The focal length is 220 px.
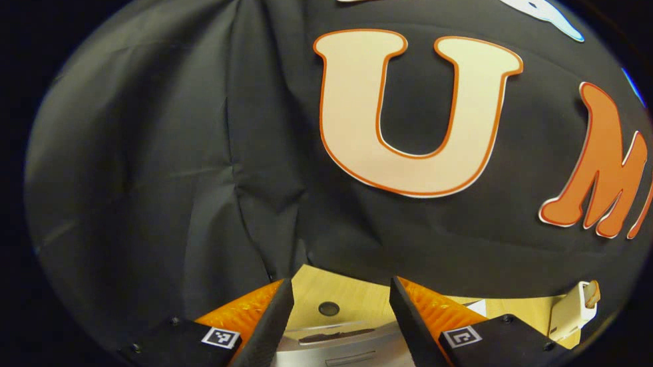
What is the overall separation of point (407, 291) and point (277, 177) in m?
0.45

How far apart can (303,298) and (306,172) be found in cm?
40.3

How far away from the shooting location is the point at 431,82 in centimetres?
23.8

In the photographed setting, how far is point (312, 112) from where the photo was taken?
383 millimetres

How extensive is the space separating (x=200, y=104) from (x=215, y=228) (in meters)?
0.35

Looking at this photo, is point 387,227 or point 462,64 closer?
point 462,64

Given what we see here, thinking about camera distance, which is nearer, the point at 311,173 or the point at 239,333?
the point at 239,333

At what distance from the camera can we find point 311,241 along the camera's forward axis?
59.6 cm

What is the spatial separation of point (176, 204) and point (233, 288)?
0.35 m

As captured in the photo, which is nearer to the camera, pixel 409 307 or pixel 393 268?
pixel 409 307

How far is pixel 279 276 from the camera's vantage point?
0.61 m

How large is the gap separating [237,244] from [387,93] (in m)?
0.55

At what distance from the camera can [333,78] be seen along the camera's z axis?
318 mm

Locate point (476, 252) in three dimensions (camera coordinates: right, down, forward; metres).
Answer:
(0.277, 0.145, 0.305)

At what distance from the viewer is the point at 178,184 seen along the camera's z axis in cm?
40.6

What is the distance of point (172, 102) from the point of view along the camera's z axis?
0.34 metres

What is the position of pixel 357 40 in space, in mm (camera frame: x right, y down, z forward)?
(45, -261, 268)

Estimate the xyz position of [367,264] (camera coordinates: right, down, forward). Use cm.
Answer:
(9.5, 22.0, 47.0)

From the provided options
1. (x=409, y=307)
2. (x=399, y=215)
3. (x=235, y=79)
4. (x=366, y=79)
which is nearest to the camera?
(x=409, y=307)

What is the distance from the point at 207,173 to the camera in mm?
459

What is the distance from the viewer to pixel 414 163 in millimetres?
293

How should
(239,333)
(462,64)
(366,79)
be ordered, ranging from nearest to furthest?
(239,333) → (462,64) → (366,79)

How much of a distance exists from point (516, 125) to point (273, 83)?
473 millimetres
